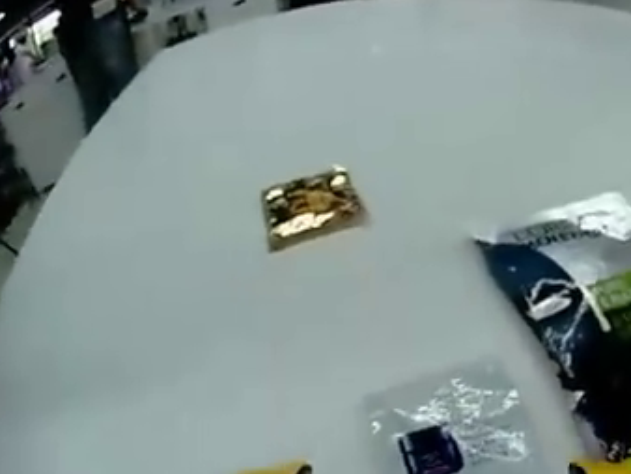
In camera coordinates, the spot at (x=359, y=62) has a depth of 47.1 centimetres.
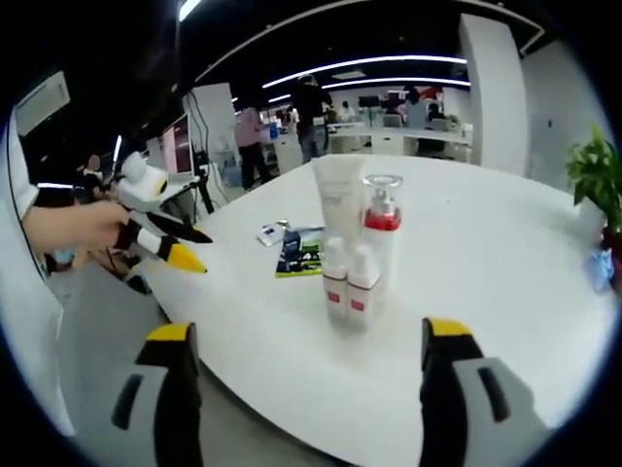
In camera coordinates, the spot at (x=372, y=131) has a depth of 233.6 centimetres.
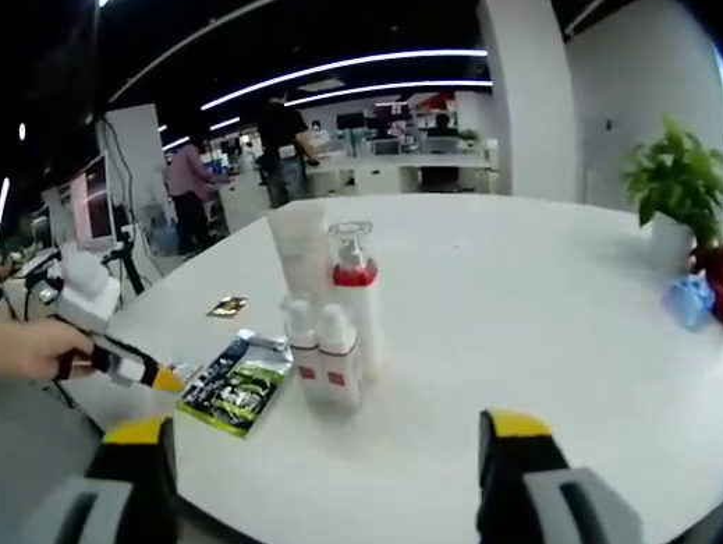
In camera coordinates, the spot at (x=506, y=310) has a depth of 39.0 centimetres.
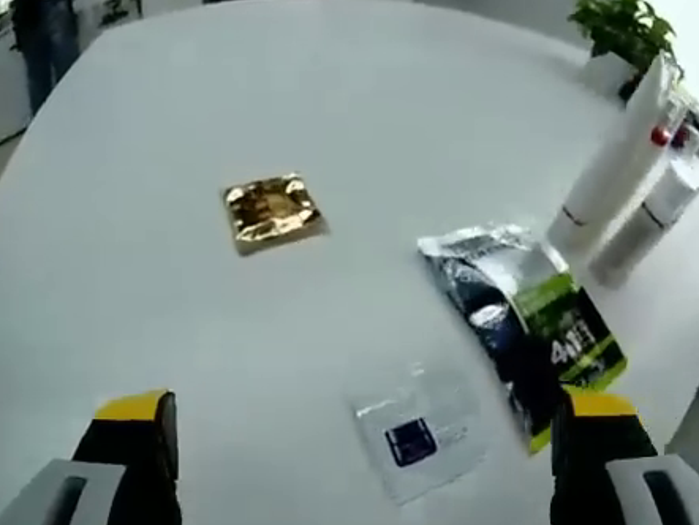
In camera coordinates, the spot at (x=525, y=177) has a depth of 30.2 centimetres.
